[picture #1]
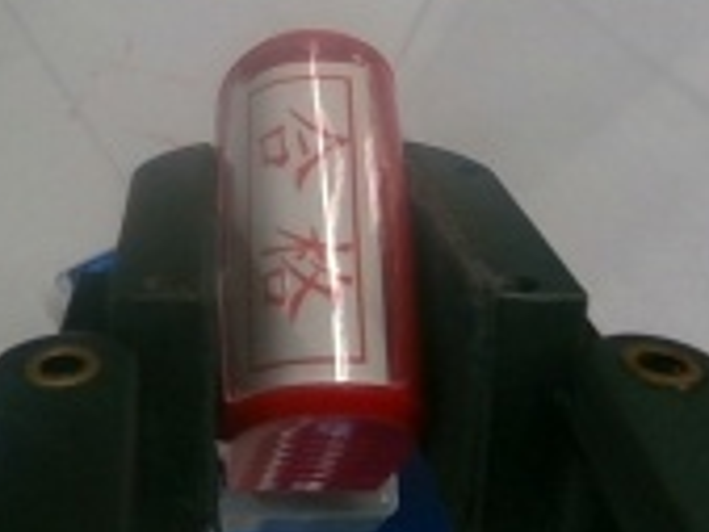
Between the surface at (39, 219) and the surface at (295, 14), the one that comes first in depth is the surface at (39, 219).
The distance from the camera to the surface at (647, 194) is 0.247 m.
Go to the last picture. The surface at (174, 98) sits 0.253 m from the camera.
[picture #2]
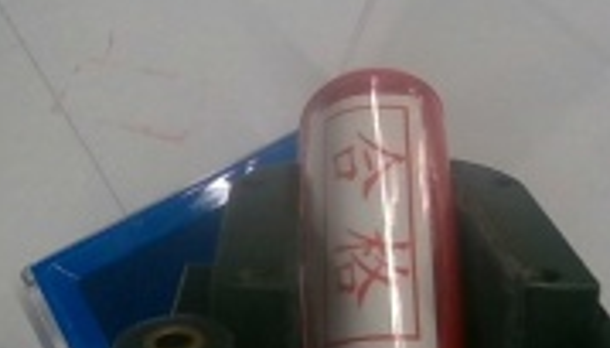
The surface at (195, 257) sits 0.173 m from the camera.
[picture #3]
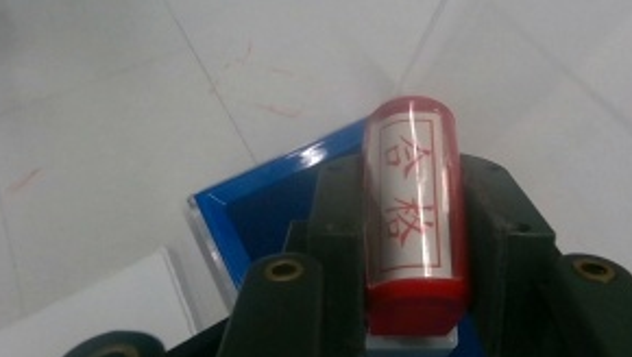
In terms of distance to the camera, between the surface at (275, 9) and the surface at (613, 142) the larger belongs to the surface at (275, 9).
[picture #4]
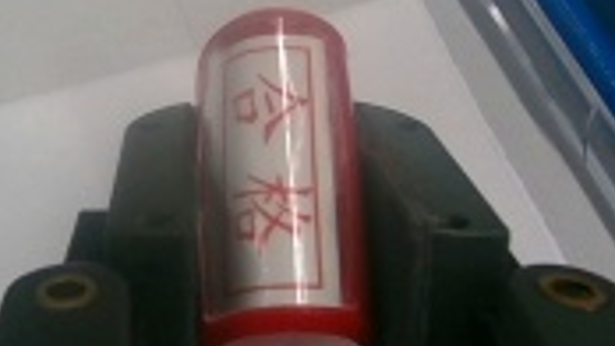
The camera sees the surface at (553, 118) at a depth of 0.161 m.
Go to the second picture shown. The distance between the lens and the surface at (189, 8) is 0.246 m.
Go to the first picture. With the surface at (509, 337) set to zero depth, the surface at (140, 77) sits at 0.183 m.
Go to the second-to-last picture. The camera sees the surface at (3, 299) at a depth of 0.174 m.
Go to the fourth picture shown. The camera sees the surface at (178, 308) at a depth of 0.073 m.
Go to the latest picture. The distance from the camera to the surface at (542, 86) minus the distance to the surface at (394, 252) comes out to 0.085 m.
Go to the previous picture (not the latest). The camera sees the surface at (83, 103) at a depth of 0.218 m.
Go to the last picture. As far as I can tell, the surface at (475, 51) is 0.169 m from the camera.
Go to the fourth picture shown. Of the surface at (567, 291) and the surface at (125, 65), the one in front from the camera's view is the surface at (567, 291).
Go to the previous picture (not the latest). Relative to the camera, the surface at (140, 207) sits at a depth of 0.189 m.
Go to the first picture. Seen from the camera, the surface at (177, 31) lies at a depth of 0.267 m.
